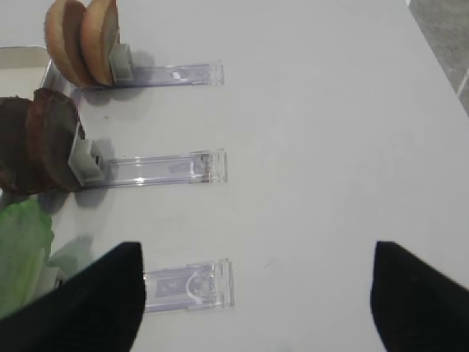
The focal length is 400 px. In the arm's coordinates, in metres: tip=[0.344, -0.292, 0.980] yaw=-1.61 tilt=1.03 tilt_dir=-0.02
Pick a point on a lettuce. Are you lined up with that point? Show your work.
Lettuce: pixel (18, 247)
Spot straight below the gripper: below the image
Offset right in the image ~ -0.164 m
Offset up in the image ~ 0.079 m
Image right, in the arm's axes = (cos(yaw), sin(yaw)) = (cos(-1.61), sin(-1.61)) = (-0.039, -0.999)
Image up, in the arm's axes = (-sin(yaw), cos(yaw)) = (0.999, -0.039)
Move = offset right * image right + offset up * image up = -0.164 * (-0.039, -0.999) + 0.079 * (0.999, -0.039) = (0.085, 0.161) m
New position = tip + move = (0.344, -0.292) + (0.085, 0.161) = (0.429, -0.131) m
Length of the move = sqrt(0.085**2 + 0.161**2) = 0.182 m
Lined up (within 0.02 m)? 0.182 >= 0.02, so no
